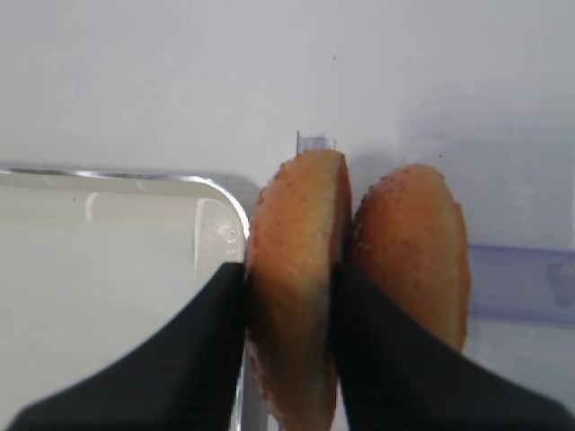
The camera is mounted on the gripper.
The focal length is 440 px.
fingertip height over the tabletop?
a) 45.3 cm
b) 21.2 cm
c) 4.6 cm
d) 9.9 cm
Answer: d
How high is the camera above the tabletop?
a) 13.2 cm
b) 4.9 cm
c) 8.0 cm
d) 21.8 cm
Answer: d
